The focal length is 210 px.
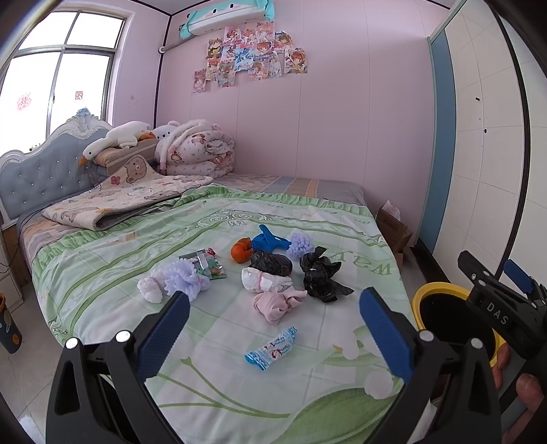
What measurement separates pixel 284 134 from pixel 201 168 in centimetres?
78.0

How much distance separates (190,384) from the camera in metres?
0.167

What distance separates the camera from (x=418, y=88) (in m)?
1.222

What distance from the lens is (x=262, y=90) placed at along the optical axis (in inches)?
66.06

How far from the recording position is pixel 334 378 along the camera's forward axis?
186 millimetres

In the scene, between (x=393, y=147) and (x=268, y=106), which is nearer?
(x=393, y=147)

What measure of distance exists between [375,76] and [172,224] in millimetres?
1874

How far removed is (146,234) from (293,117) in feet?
5.188

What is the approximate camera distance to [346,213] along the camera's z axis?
84.3 cm

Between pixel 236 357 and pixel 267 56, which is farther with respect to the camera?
pixel 267 56

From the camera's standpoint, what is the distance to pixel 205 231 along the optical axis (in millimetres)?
602

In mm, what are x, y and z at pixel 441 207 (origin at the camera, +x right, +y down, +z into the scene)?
(1253, -130, 1211)

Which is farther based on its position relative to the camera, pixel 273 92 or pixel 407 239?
pixel 273 92

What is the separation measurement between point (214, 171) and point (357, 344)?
1607 millimetres

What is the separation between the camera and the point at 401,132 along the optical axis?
1426 mm

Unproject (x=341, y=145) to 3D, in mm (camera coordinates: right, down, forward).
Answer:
(571, -654, 1645)

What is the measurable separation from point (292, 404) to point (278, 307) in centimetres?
13.8

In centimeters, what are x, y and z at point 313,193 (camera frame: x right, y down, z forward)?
(24.3, -17.7, 126.4)

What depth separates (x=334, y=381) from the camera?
183 millimetres

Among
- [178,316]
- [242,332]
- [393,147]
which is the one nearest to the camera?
[178,316]

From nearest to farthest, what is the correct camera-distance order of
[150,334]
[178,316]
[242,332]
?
[150,334], [178,316], [242,332]

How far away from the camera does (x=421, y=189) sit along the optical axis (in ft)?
4.938

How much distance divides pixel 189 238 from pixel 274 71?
1782mm
